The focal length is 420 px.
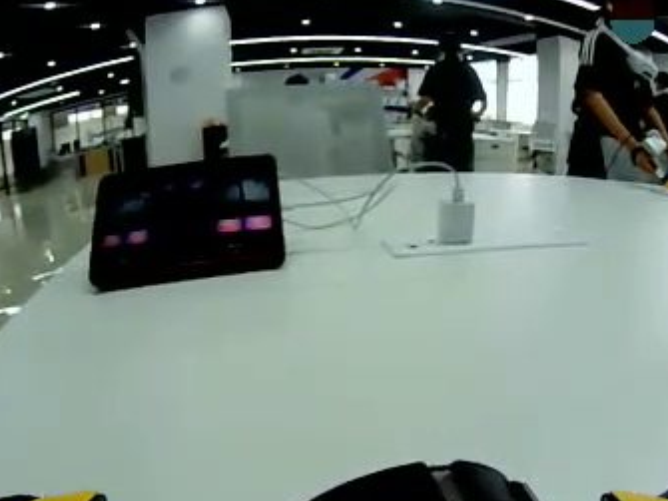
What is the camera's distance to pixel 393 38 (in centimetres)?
564.7

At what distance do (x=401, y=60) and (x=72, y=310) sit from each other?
235.86 inches

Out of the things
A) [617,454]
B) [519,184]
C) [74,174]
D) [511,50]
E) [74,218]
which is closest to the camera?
[617,454]

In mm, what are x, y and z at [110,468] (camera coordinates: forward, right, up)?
(192, -131, -118)

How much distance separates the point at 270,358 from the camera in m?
0.298

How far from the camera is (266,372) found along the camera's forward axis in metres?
0.282

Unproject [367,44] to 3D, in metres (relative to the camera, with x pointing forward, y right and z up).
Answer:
(5.666, 0.441, 3.032)

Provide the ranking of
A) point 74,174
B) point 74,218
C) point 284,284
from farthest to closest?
point 74,174
point 74,218
point 284,284

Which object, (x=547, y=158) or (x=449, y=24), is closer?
(x=547, y=158)

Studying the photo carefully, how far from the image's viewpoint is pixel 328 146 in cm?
115.6

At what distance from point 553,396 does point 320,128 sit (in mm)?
1034

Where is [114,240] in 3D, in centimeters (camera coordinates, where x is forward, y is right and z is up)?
(44.8, -25.7, 1.8)

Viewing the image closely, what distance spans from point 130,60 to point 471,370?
6.191 meters

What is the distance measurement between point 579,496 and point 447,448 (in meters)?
0.078

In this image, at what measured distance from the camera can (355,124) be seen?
1167 millimetres

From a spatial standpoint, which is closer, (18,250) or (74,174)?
(18,250)

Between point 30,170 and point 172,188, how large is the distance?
5.925m

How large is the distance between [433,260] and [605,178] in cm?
120.8

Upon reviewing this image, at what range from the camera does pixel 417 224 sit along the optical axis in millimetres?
624

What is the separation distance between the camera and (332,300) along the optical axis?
0.386 metres

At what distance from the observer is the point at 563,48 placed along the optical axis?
5.087 metres

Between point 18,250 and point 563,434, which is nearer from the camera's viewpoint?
point 563,434

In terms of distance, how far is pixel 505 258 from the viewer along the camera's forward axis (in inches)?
18.78
